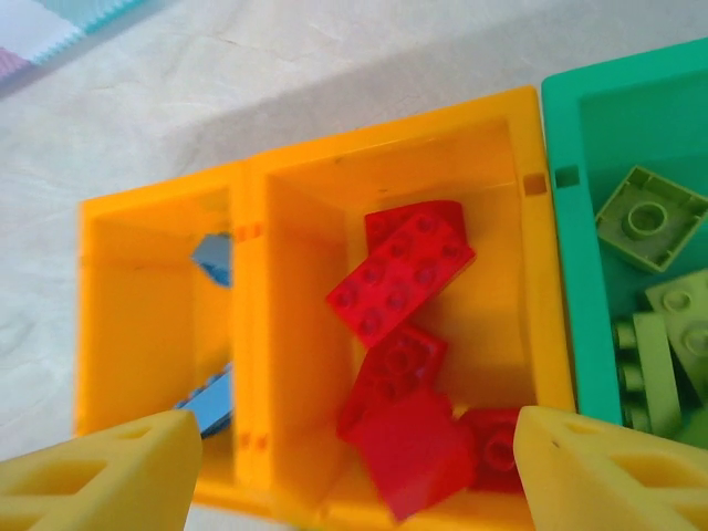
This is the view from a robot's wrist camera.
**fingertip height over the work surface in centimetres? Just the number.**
14.1

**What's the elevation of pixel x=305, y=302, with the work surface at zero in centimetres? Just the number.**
5.2

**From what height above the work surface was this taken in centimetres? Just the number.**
22.8

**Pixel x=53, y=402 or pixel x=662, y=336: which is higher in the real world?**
pixel x=662, y=336

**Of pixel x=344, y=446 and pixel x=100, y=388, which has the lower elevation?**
pixel x=344, y=446

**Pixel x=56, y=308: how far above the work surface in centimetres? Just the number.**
0.0

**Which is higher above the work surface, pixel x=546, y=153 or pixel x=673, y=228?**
pixel x=546, y=153

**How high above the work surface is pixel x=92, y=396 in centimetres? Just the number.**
7.4

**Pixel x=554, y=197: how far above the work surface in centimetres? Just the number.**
7.8

